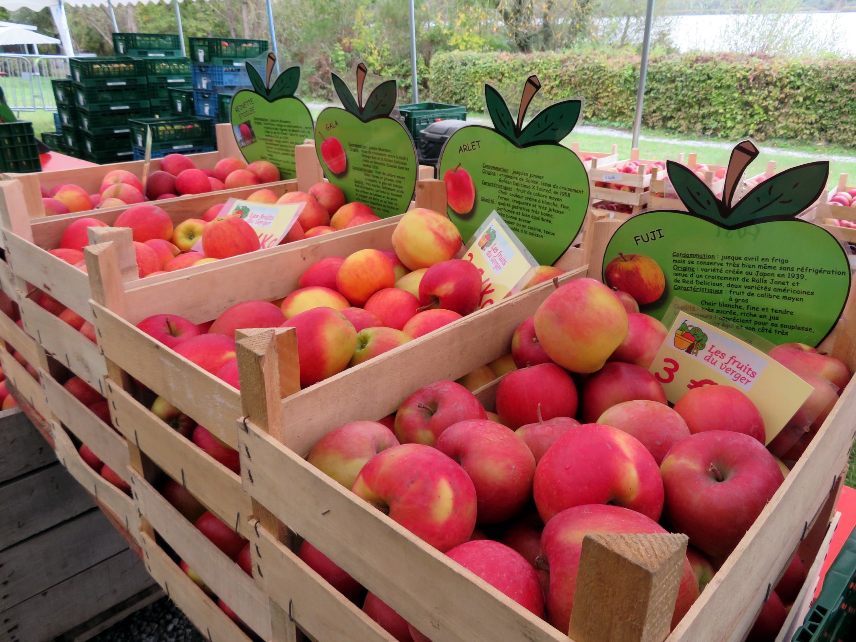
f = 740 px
- the green leaf cutout @ column 780, row 193 camera depth: 753 mm
- the sign shaped like apple @ column 739, row 253 depth from viewpoint: 792 mm
- viewer distance to the price tag card @ column 727, row 367: 756 mm
- spatial distance the green leaf cutout @ column 780, row 193 to the sign shaped like apple @ column 739, row 253: 74 mm
- distance camera to the spot at column 617, row 276: 902 mm
- the spot at column 476, row 346 depth: 833 mm
